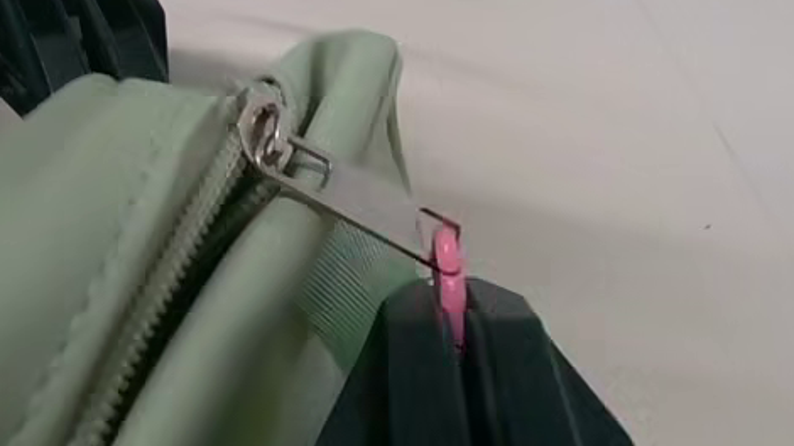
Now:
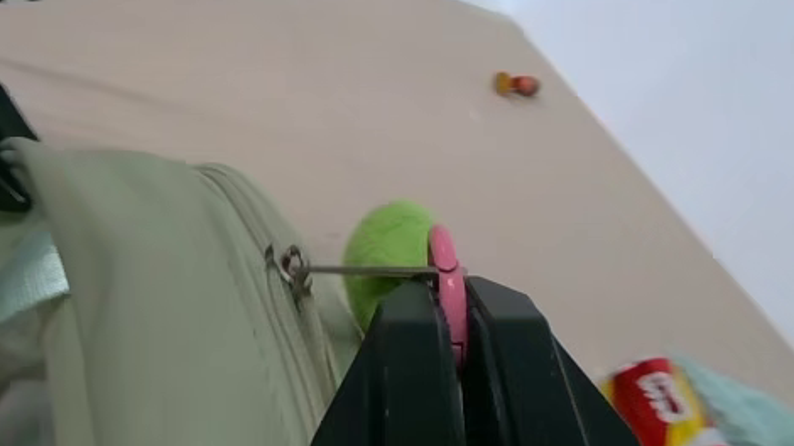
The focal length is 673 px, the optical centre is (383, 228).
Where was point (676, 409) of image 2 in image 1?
out of view
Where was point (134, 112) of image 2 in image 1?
[436, 79]
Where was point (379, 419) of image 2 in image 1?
on the gripper
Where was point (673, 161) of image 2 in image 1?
out of view
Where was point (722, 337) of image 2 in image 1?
out of view
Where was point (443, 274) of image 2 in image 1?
on the gripper
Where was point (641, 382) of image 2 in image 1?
out of view
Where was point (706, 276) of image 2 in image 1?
out of view
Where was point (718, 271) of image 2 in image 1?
out of view
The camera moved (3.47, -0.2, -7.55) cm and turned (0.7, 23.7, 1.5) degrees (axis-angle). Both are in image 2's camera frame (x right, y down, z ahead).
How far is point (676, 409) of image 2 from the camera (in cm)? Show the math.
In image 1: out of view, so can't triangulate
Estimated depth ≈ 38.0 cm
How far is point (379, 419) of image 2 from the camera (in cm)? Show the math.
In image 1: it moves with the camera, so can't triangulate
Estimated depth ≈ 6.8 cm
